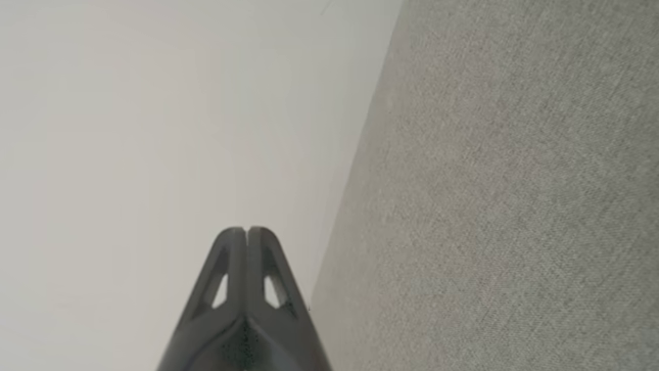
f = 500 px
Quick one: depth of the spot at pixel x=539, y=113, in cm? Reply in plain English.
Its depth is about 21.9cm.
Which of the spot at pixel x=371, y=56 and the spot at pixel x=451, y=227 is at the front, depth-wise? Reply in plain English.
I'd say the spot at pixel x=451, y=227.
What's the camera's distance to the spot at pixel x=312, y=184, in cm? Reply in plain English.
72.3cm, roughly.
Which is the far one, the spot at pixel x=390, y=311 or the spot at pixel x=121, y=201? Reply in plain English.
the spot at pixel x=121, y=201
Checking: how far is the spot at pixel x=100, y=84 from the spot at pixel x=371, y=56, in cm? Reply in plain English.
About 33.7cm, straight-line.
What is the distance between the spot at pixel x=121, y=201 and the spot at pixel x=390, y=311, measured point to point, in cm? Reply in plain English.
Approximately 48.5cm.
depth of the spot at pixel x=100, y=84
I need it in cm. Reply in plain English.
Looks like 58.5cm.
